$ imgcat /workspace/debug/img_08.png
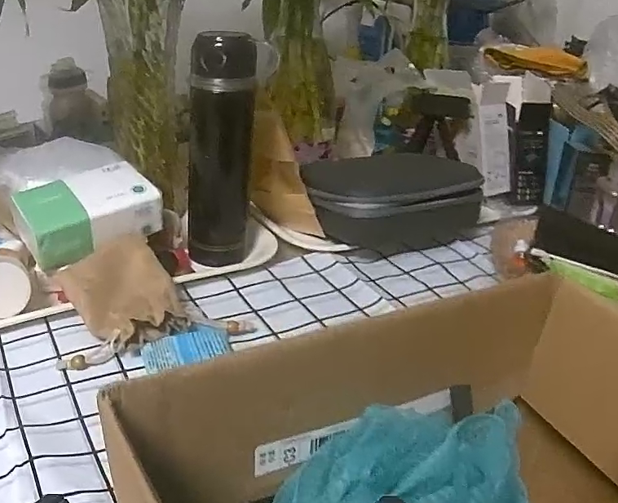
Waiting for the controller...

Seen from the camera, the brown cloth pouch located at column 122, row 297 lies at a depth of 20.6 inches.
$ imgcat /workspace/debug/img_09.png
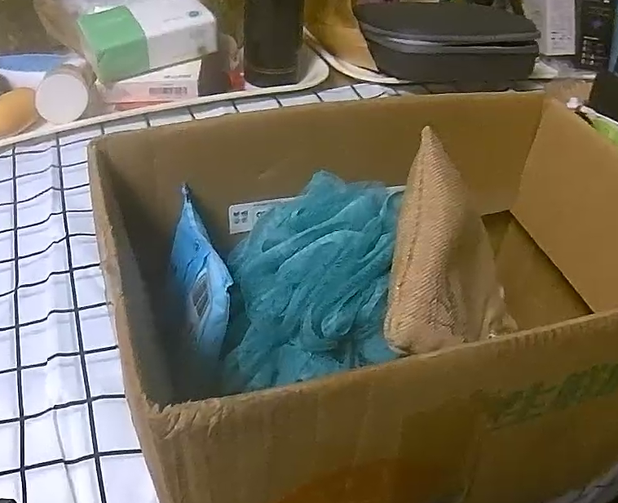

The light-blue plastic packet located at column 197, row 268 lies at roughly 10.5 inches from the camera.
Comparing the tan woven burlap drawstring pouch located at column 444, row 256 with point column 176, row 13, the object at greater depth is point column 176, row 13.
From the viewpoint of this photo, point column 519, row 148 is 13.8 inches away.
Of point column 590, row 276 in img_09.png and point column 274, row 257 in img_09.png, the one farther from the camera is point column 590, row 276 in img_09.png.
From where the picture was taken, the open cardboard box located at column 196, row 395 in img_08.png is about 9.0 inches away.
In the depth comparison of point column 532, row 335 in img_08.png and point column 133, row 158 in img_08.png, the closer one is point column 532, row 335 in img_08.png.
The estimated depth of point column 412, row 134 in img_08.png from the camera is 33.5 inches.
